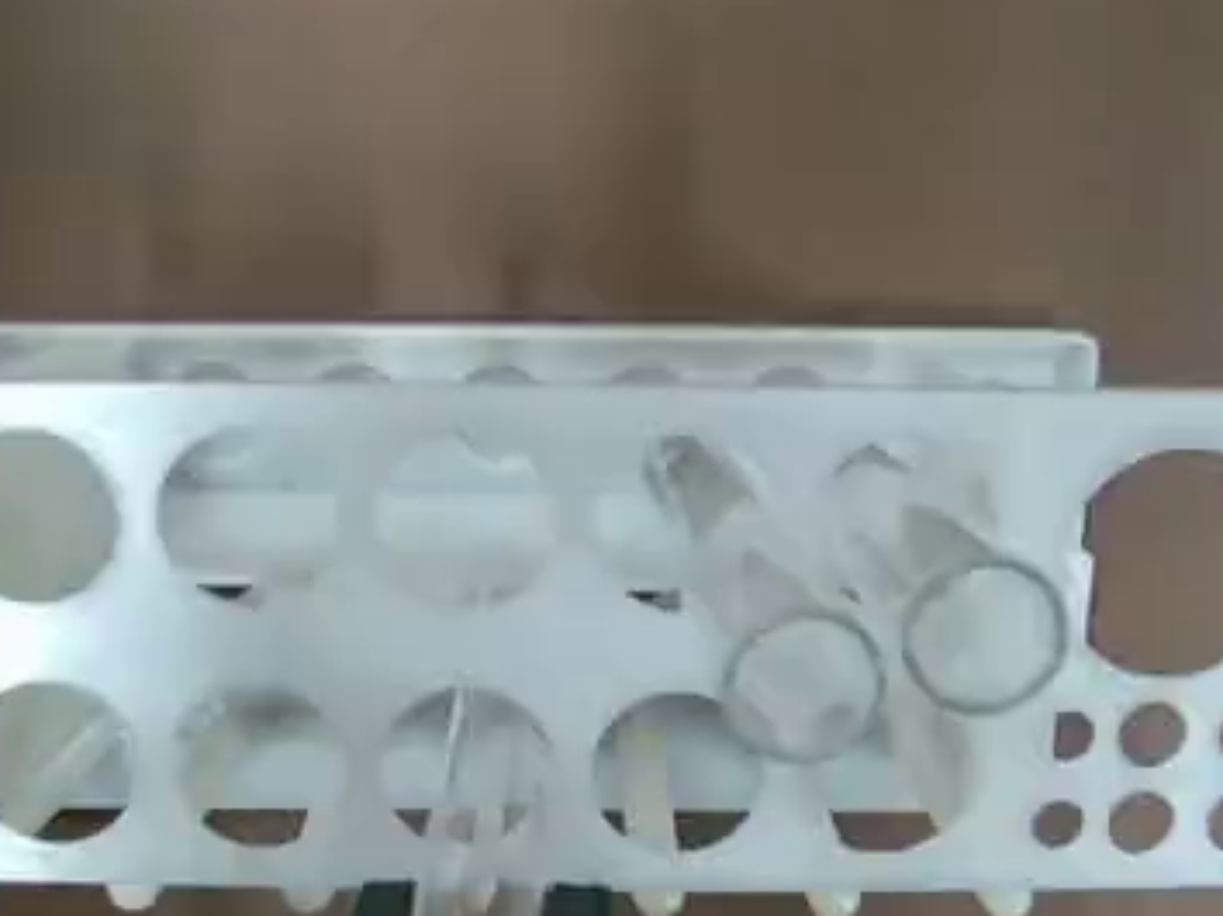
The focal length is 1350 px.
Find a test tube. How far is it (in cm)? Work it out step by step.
Position in the image: (806, 679)
Edge pixels: (726, 457), (828, 759)
Span in pixels = √((828 − 726)² + (759 − 457)²) = 319 px
Real span ≈ 4.0 cm
Depth = focal length × real span ÷ span in pixels = 1350 × 4.0 ÷ 319 = 16.9 cm
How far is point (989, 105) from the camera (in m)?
0.253
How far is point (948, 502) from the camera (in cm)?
17.0
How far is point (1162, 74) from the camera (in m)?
0.251
